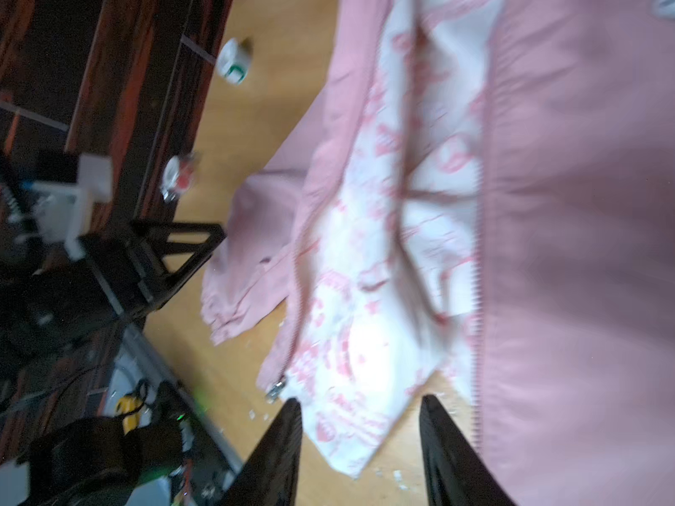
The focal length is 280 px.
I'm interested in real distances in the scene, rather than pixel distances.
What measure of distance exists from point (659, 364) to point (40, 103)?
2.472 ft

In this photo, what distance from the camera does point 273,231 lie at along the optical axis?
0.361 metres

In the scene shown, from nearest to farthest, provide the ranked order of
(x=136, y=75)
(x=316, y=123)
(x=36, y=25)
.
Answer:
1. (x=316, y=123)
2. (x=36, y=25)
3. (x=136, y=75)

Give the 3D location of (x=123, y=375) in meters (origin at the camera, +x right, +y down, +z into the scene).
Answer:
(-0.418, 0.226, 0.591)

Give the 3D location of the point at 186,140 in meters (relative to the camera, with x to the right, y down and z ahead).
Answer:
(-0.317, -0.224, 0.623)

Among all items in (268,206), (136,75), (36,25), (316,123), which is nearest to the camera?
(316,123)

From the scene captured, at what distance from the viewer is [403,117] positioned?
8.45 inches

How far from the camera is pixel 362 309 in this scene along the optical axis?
220 millimetres

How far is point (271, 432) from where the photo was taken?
77mm

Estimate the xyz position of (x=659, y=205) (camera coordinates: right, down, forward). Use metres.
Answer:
(0.176, -0.025, 0.142)

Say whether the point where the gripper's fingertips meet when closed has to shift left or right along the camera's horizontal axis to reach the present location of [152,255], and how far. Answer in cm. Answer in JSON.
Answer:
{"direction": "left", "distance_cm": 15.8}

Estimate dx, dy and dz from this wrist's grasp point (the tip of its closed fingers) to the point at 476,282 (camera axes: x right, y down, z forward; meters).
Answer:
(0.094, -0.030, 0.101)

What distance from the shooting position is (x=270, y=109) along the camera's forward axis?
1.372 ft

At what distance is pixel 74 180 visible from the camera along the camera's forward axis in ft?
0.828

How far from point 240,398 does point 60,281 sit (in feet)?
0.753

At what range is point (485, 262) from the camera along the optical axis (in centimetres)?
19.1

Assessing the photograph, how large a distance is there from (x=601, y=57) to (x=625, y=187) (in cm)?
8.2

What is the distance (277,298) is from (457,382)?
0.687ft

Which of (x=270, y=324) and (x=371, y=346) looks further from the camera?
(x=270, y=324)

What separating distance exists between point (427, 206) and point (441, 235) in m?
0.023

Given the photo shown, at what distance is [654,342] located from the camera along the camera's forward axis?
0.141m

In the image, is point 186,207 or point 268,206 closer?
point 268,206

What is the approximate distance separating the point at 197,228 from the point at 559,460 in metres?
0.327

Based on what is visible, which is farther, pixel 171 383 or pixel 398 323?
pixel 171 383

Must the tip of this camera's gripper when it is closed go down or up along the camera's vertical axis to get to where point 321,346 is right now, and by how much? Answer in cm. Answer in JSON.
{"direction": "down", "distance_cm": 4.0}

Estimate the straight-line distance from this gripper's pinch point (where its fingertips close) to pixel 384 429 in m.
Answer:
0.171

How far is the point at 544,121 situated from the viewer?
0.176m
